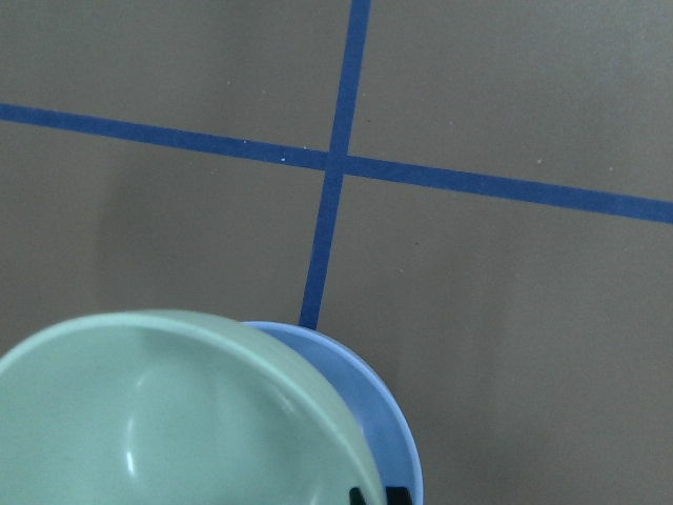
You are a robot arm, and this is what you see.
does the spot at pixel (454,294) exceed 20 cm in distance from the camera yep
does the green bowl near (180,422) exceed 10 cm in distance from the camera yep
does the spot at pixel (638,87) exceed 12 cm in distance from the camera yep
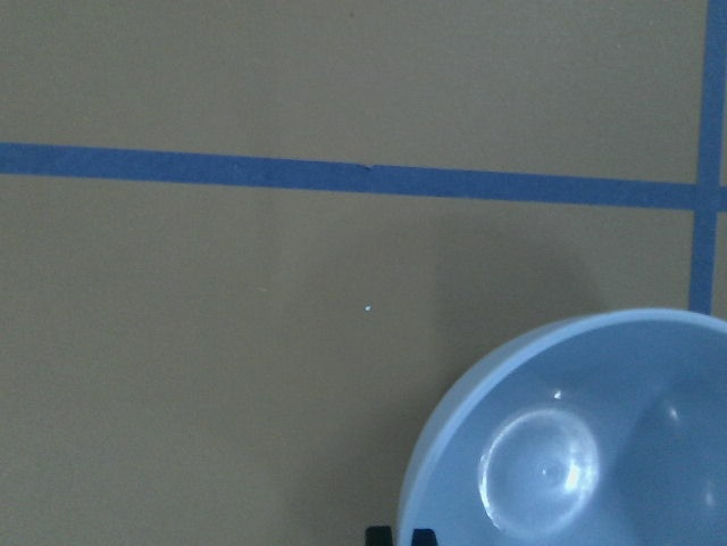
does the blue bowl near (568,445) exceed 10 cm in distance from the camera yep
does the spot at pixel (662,342) exceed 40 cm in distance from the camera nope
does the spot at pixel (649,469) exceed 8 cm in distance from the camera yep
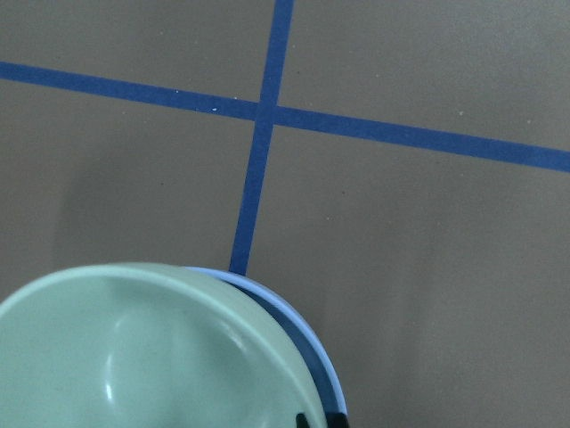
does the green bowl near (134,356) exceed 40 cm in distance from the camera nope
does the spot at pixel (567,407) exceed 40 cm in distance from the camera nope
does the spot at pixel (291,249) exceed 50 cm in distance from the camera nope
